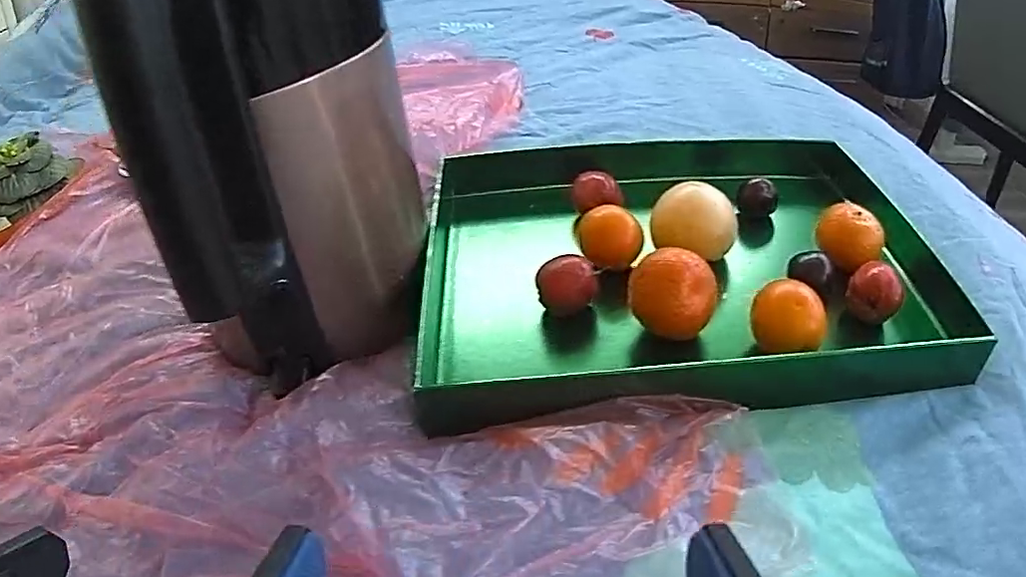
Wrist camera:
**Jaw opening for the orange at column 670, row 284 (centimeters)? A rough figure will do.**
4 cm

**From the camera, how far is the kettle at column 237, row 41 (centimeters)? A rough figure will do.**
20 cm

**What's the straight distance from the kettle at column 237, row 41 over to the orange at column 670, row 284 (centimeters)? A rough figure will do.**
22 cm

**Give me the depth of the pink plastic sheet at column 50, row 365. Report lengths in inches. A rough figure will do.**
13 in

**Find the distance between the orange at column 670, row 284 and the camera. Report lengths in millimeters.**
284 mm

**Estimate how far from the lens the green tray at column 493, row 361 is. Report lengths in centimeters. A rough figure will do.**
31 cm

